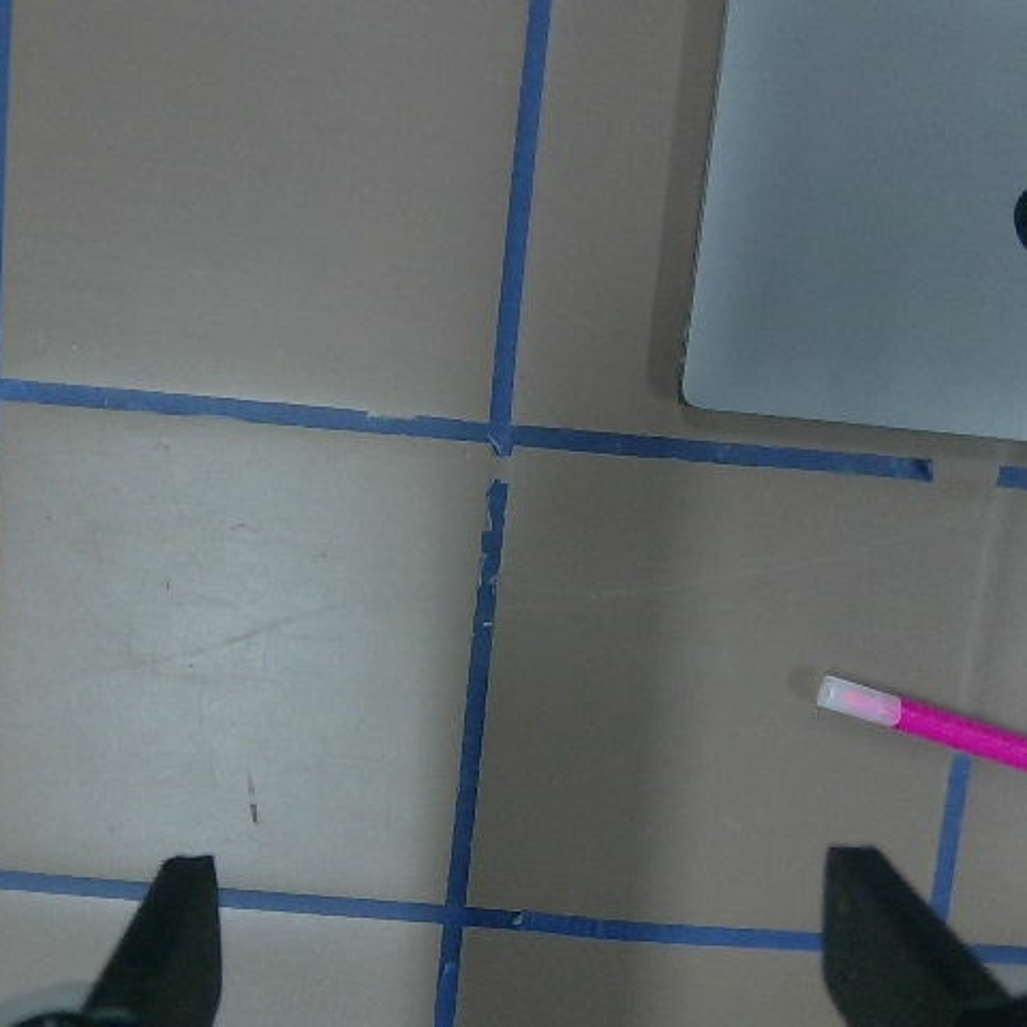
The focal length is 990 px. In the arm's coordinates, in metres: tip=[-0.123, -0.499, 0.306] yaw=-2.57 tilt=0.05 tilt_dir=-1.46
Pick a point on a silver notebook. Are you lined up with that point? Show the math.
Silver notebook: pixel (910, 230)
Going straight down, the gripper lands at: (454, 592)
Gap right in the picture: about 0.210 m
Gap up in the picture: about 0.166 m
Picture right, in the arm's axes = (cos(yaw), sin(yaw)) = (cos(-2.57), sin(-2.57)) = (-0.841, -0.541)
Picture up, in the arm's axes = (-sin(yaw), cos(yaw)) = (0.541, -0.841)
Move = gap right * picture right + gap up * picture up = 0.210 * (-0.841, -0.541) + 0.166 * (0.541, -0.841) = (-0.087, -0.253) m
Target = tip + move = (-0.123, -0.499) + (-0.087, -0.253) = (-0.210, -0.752) m
Distance to move = sqrt((-0.087)^2 + (-0.253)^2) = 0.268 m
Lined up (within 0.02 m)? 0.268 >= 0.02, so no
